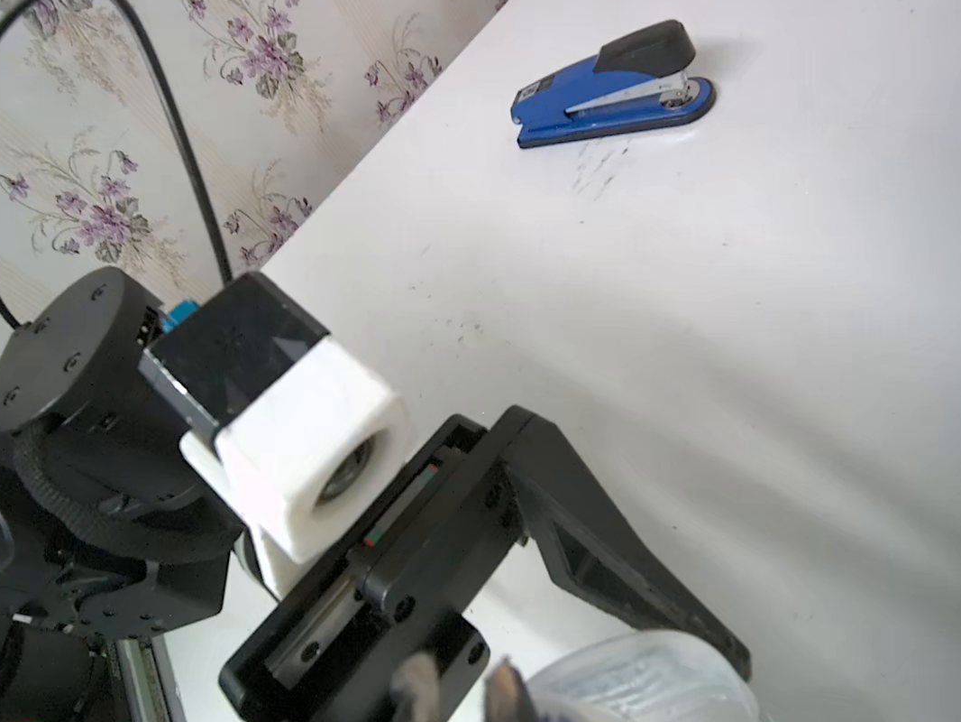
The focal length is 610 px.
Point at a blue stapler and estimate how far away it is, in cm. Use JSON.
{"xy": [619, 92], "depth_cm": 44.8}
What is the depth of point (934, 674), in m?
0.229
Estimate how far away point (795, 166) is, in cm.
37.7
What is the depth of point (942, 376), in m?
0.279
